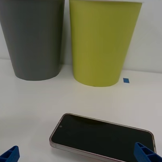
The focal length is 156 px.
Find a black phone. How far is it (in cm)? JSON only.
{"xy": [101, 137], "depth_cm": 25.3}
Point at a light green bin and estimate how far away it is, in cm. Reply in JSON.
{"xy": [101, 44], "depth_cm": 40.6}
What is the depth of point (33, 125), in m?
0.32
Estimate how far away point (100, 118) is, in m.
0.35
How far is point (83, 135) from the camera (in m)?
0.25
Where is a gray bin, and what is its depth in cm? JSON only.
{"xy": [31, 40], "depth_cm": 42.6}
